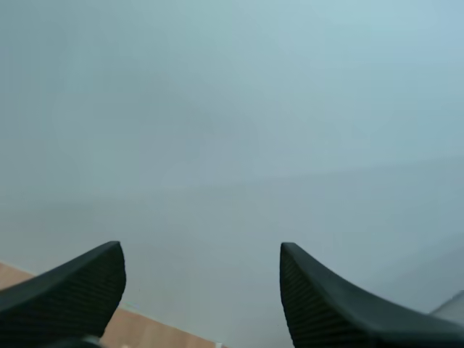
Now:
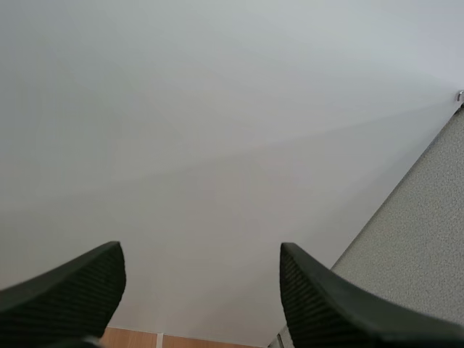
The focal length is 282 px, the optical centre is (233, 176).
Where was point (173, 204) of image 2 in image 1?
[255, 214]
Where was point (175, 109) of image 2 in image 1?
[277, 112]
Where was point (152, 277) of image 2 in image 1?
[219, 286]
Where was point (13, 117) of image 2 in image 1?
[111, 107]
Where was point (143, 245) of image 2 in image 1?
[215, 252]
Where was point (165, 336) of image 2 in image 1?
[222, 346]
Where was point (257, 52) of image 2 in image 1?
[387, 51]
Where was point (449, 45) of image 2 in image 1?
out of view
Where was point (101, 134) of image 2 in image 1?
[193, 132]
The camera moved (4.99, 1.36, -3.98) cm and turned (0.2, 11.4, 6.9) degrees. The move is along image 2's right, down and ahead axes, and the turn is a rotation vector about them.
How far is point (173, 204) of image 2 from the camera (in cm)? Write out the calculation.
Same point in image 1: (255, 214)
Lens distortion: small
Corrected for the turn = (255, 214) rotated by (-0.2, -11.4, -6.9) degrees = (203, 216)
Parallax in x = 203 - 173 = 30 px
Pixels from centre = 203 - 233 = -30 px
Depth = (focal length · move right - pixels from centre · move ahead) / parallax = (282 · 4.99 - (-30) · (-3.98)) / 30 = (1407.18 - 119.4) / 30 = 1287.78 / 30 = 42.9 cm
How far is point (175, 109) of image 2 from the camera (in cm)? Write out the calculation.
Same point in image 1: (277, 112)
Lens distortion: small
Corrected for the turn = (277, 112) rotated by (-0.2, -11.4, -6.9) degrees = (213, 112)
Parallax in x = 213 - 175 = 38 px
Pixels from centre = 213 - 233 = -20 px
Depth = (focal length · move right - pixels from centre · move ahead) / parallax = (282 · 4.99 - (-20) · (-3.98)) / 38 = (1407.18 - 79.6) / 38 = 1327.58 / 38 = 34.9 cm
